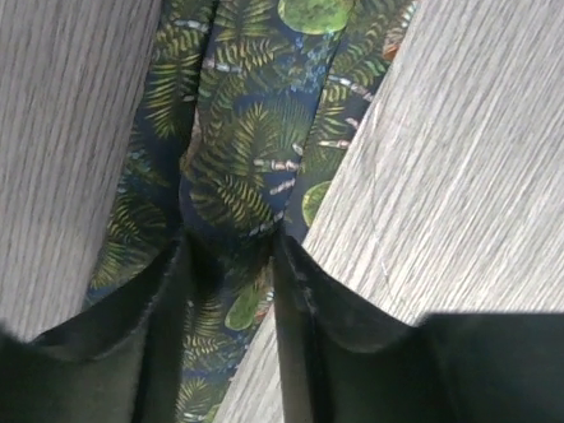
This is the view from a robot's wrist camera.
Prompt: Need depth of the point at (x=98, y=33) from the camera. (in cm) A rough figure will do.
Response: About 12 cm.

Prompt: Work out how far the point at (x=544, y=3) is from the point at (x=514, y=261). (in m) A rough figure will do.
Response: It comes to 0.09 m.

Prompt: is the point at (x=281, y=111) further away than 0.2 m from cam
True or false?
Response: False.

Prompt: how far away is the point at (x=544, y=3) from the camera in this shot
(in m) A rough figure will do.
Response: Estimated at 0.14 m.

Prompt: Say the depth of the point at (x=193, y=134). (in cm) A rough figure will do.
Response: Maybe 13 cm.

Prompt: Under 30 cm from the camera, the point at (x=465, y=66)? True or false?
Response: True.

